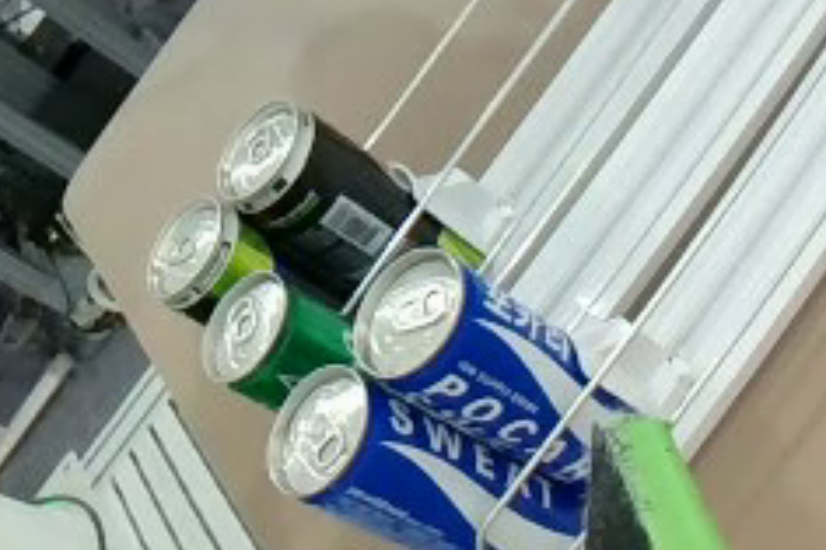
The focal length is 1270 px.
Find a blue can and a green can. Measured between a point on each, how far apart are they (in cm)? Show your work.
Blue can: pixel (446, 345), depth ≈ 43.4 cm
Green can: pixel (267, 338), depth ≈ 51.1 cm
Gap across the image ≈ 6.6 cm
Depth gap = 51.1 - 43.4 = 7.7 cm
Straight-line distance = sqrt(gap across the image^2 + depth gap^2) = sqrt(6.6^2 + 7.7^2) = 10.1 cm
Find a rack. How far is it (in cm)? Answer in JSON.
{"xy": [750, 85], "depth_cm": 57.0}
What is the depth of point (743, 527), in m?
0.462
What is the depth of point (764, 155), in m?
0.544
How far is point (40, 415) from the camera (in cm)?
289.5
